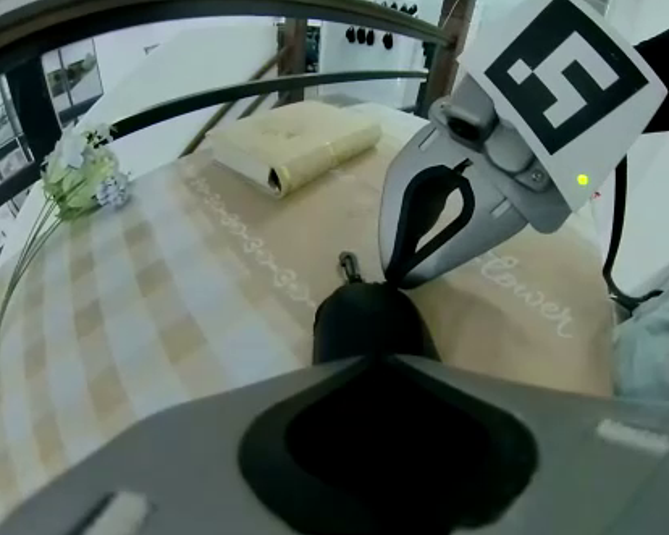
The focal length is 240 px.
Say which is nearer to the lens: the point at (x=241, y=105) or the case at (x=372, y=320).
the case at (x=372, y=320)
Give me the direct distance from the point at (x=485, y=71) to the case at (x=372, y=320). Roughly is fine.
145 mm
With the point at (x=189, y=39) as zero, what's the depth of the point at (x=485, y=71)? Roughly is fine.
-1053 mm
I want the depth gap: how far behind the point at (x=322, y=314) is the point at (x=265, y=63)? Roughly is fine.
1488 mm
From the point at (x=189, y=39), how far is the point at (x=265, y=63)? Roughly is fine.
690 mm
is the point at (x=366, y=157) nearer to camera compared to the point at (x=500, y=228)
no
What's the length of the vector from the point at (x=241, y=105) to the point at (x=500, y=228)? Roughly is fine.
2201 mm
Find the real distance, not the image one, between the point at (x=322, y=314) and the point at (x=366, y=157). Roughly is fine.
282 mm
